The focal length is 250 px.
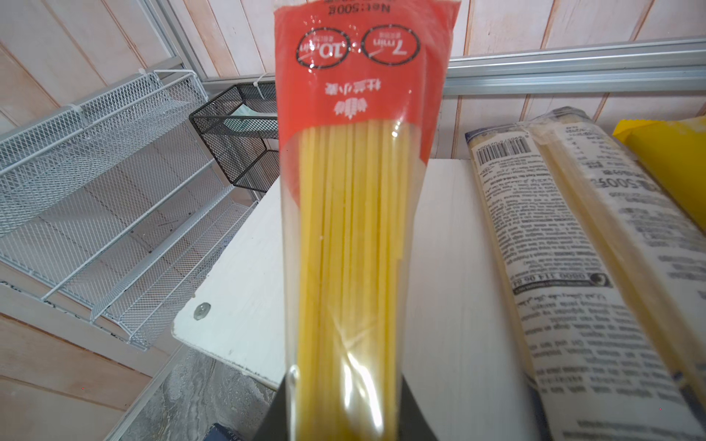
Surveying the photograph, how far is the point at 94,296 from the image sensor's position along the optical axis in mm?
442

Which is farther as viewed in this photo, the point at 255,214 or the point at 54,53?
the point at 54,53

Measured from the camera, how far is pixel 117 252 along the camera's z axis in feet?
1.501

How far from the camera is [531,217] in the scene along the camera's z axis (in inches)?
5.46

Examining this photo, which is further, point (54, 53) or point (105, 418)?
point (105, 418)

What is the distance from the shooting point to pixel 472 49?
0.291m

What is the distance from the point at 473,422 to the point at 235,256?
0.592 feet

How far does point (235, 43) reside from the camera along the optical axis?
0.436m

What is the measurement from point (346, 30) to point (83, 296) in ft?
1.961

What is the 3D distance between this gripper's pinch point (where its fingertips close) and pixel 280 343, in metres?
0.065

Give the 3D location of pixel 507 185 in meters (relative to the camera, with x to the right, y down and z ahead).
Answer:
(0.111, -0.019, 0.159)

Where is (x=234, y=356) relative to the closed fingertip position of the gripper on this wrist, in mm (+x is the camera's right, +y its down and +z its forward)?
(-60, 29, 54)

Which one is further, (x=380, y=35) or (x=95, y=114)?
(x=95, y=114)

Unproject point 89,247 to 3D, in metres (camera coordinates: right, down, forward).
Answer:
(-0.429, 0.052, 0.431)

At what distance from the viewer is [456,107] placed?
0.341 meters

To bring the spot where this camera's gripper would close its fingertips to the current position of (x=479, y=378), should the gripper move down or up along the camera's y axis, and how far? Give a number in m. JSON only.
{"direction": "down", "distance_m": 0.020}

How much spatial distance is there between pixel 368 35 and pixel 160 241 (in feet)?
1.936

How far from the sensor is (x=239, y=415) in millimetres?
437

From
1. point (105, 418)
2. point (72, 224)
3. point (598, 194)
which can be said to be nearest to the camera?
point (598, 194)

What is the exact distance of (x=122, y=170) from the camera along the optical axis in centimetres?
44.8

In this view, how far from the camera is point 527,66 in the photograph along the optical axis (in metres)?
0.247

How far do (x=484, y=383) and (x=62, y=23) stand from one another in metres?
0.624

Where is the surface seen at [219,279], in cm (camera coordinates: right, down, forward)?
(-9.0, 4.6, 19.2)

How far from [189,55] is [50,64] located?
19.7 cm

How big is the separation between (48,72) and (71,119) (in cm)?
7.0

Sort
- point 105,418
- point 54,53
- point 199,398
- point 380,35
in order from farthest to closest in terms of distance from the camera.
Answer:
1. point 105,418
2. point 199,398
3. point 54,53
4. point 380,35

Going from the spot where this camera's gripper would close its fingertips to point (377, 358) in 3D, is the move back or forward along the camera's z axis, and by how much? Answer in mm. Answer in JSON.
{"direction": "back", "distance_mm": 37}
